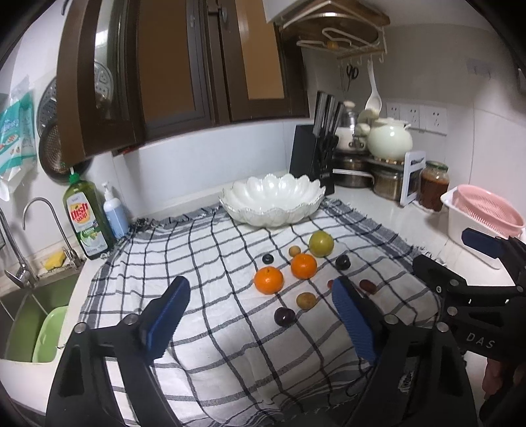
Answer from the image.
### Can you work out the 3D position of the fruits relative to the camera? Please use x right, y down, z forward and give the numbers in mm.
13, 86, 296

